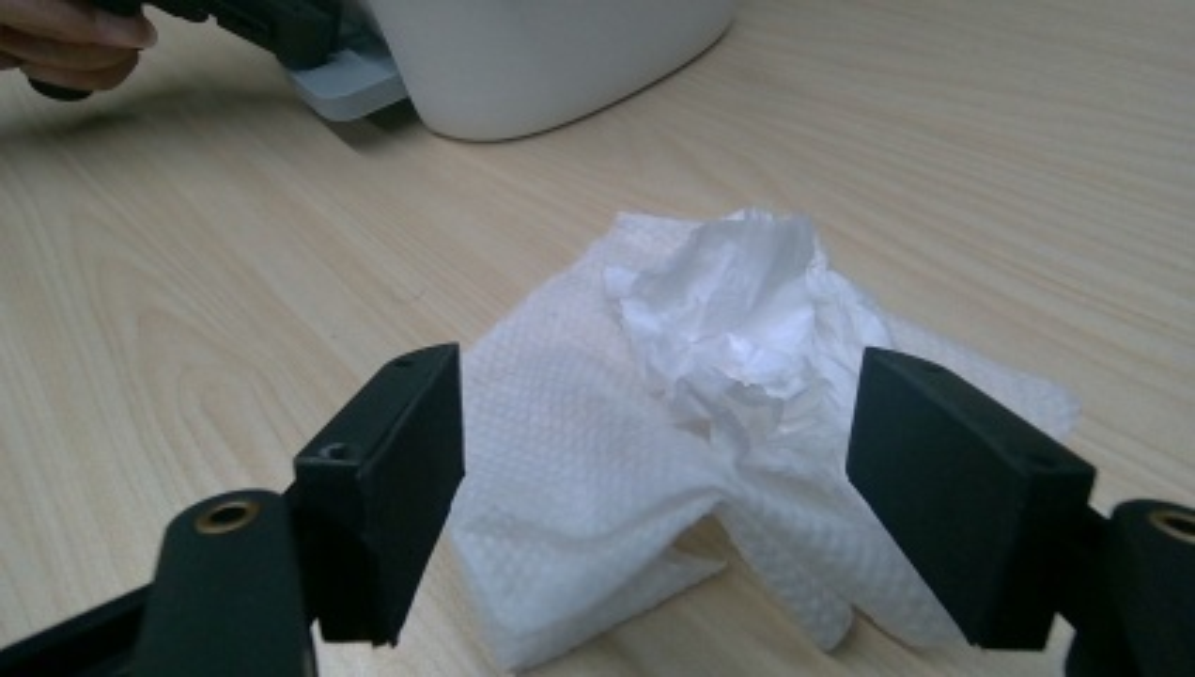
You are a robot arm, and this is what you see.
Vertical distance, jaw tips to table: 0.05 m
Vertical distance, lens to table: 0.14 m
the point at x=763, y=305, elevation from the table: 0.02 m
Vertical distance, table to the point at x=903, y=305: 0.00 m
